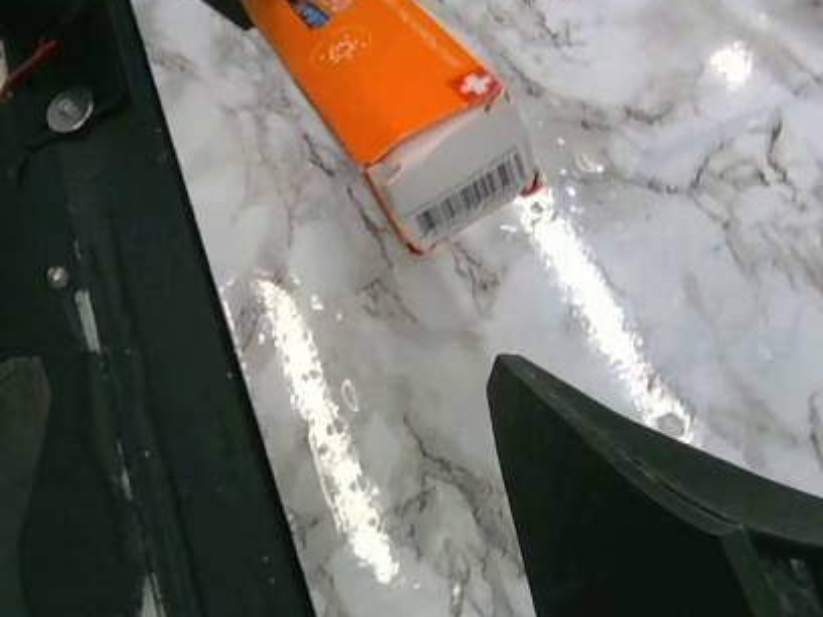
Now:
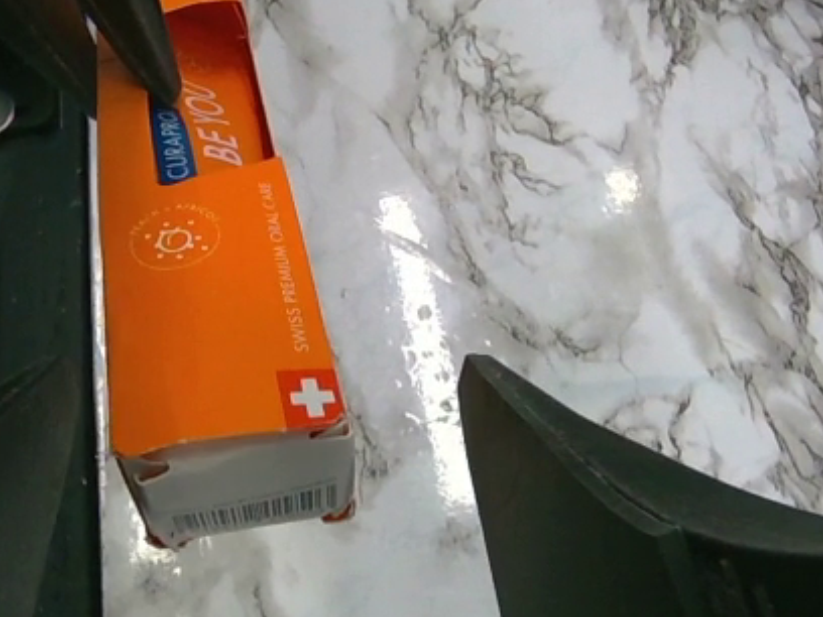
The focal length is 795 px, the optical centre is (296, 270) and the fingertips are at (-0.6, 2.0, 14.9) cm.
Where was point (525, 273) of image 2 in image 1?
[579, 69]
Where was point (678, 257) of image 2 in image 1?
[729, 2]
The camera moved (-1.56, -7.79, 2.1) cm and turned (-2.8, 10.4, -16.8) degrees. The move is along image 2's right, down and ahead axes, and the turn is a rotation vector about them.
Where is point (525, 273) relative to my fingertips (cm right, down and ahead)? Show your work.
Match in image 1: (579, 69)
Lens distortion: small
With the camera's turn undone = (579, 69) rotated by (2.8, -10.4, 16.8) degrees = (477, 106)
Disparity in y = 106 - 273 = -167 px
Pixels from centre = 106 - 270 = -164 px
Depth = (focal length × move down - pixels from centre × move ahead) / disparity = (795 × (-7.79) - (-164) × 2.1) / (-167) = (-6193.05 - (-344.4)) / (-167) = -5848.65 / (-167) = 35.0 cm
Right of the camera = (x - centre x) × depth / focal length = (525 - 296) × 35.0 / 795 = 10.1 cm
Down from the camera = (y - centre y) × depth / focal length = (273 - 270) × 35.0 / 795 = 0.1 cm
From the fingertips = (right, down, depth) - fingertips = (10.1, 0.1, 35.0) - (-0.6, 2.0, 14.9) = (10.7, -1.9, 20.1) cm
Between the fingers? no
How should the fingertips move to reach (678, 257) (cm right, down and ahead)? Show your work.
Match in image 1: (729, 2)
Lens distortion: small
With the camera's turn undone = (729, 2) rotated by (2.8, -10.4, 16.8) degrees = (621, 91)
Disparity in y = 91 - 257 = -166 px
Pixels from centre = 91 - 270 = -179 px
Depth = (focal length × move down - pixels from centre × move ahead) / disparity = (795 × (-7.79) - (-179) × 2.1) / (-166) = (-6193.05 - (-375.9)) / (-166) = -5817.15 / (-166) = 35.0 cm
Right of the camera ≈ 17.0 cm
Down from the camera ≈ -0.6 cm
From the fingertips = (right, down, depth) - fingertips = (17.0, -0.6, 35.0) - (-0.6, 2.0, 14.9) = (17.6, -2.6, 20.1) cm
Between the fingers? no
